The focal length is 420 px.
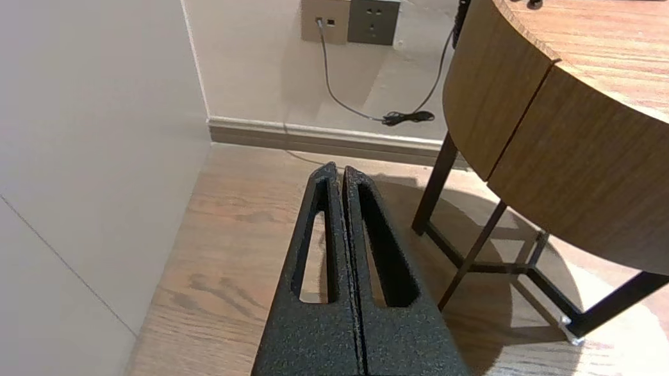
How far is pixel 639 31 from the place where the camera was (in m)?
0.378

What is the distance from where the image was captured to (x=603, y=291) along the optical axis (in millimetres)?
851

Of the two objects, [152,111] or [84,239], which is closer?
[84,239]

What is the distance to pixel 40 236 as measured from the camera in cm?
45.6

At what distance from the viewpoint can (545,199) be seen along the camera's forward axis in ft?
1.320

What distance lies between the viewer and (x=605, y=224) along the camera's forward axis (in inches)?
14.95

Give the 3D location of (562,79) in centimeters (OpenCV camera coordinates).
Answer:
(17.7, -8.5, 33.6)

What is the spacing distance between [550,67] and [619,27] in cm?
9.9

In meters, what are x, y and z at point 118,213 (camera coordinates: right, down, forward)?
(-0.338, 0.040, 0.623)

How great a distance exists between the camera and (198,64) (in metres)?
0.864

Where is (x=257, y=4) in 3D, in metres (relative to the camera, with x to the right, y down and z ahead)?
(-0.143, -0.334, 0.749)

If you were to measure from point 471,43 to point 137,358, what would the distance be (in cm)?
71.3

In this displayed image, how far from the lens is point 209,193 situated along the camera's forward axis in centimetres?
92.8

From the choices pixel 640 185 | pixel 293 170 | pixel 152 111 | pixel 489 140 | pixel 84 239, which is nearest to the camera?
pixel 640 185

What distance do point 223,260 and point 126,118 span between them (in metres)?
0.343

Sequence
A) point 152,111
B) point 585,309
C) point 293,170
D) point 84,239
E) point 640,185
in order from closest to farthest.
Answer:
point 640,185
point 84,239
point 152,111
point 585,309
point 293,170

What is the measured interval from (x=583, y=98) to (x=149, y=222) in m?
0.674

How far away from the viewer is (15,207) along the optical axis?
414 mm

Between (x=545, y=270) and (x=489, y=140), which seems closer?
(x=489, y=140)

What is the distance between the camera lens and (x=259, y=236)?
0.869 metres

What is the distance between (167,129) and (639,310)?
0.966m

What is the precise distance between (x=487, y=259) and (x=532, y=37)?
0.605m

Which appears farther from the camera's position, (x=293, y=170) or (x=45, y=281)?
(x=293, y=170)
